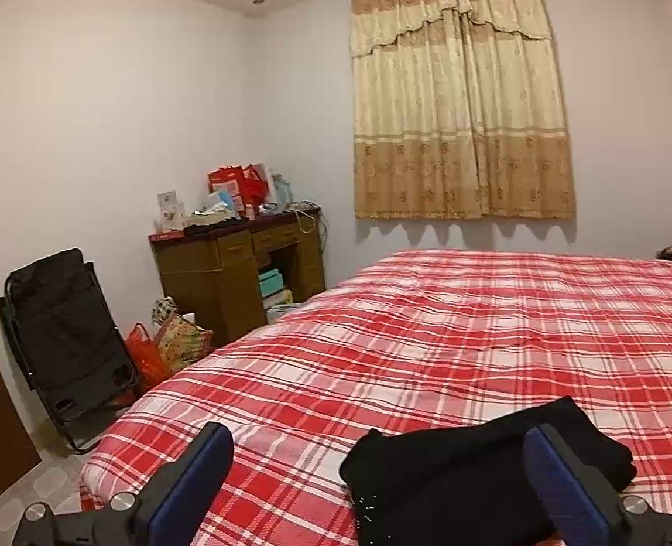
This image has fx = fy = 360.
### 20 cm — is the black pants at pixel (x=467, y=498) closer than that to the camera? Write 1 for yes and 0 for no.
0

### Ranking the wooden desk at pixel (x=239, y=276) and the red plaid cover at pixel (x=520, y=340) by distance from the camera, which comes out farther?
The wooden desk

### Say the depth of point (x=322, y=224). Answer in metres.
About 2.724 m

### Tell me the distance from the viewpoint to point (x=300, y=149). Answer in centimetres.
About 267.9 cm

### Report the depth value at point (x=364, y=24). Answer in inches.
About 85.5 in

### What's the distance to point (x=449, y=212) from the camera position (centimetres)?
About 222.6 cm

